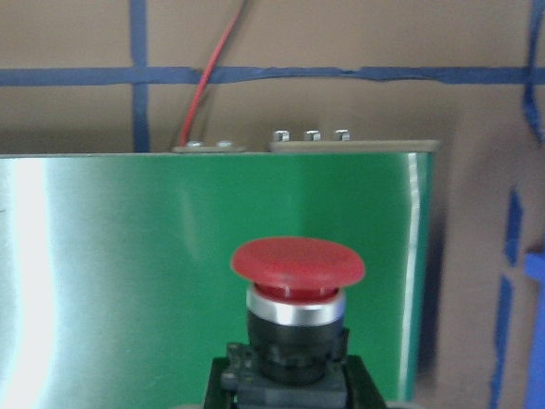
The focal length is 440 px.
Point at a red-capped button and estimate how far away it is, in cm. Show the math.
Location: (292, 268)
Edge pixels: (233, 269), (364, 269)
Apparent size = 364 - 233 = 131 px
Physical size ~ 4.1 cm
Distance from the camera = focal length * physical size / apparent size = 440 * 4.1 / 131 = 13.8 cm
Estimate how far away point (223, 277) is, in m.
0.22
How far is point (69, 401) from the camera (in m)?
0.23
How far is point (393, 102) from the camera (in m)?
0.27
